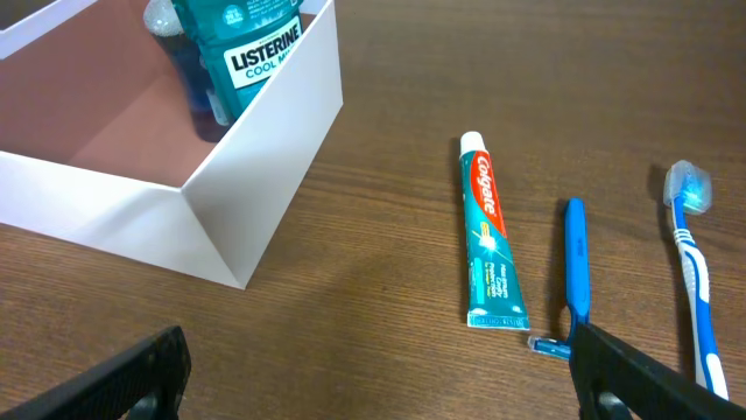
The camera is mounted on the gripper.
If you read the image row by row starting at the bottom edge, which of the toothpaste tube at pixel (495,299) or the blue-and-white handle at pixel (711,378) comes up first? the blue-and-white handle
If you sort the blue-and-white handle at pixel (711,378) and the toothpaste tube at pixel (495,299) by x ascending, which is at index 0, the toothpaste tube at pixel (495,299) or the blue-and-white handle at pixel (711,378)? the toothpaste tube
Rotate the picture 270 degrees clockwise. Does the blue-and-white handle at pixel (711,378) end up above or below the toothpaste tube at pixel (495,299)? above
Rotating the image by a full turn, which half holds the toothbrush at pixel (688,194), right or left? right
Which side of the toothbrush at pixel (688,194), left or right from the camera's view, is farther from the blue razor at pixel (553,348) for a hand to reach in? right
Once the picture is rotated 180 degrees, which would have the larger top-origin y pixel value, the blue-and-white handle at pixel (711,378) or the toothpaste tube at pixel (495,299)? the toothpaste tube
